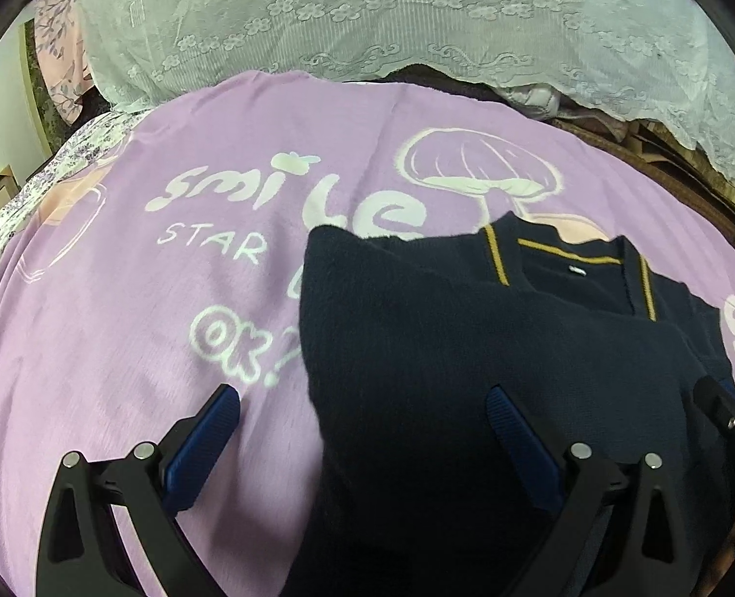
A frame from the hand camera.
1. What's the depth to the spot at (294, 486)?
92 millimetres.
2. Can you see whether the spot at (356, 560) or the spot at (298, 118) is farther from the camera?
The spot at (298, 118).
3. Please tell me the depth of the spot at (400, 359) as seen from the camera.
115 millimetres.
4. Estimate the distance from the camera to the spot at (197, 259).
146 millimetres.
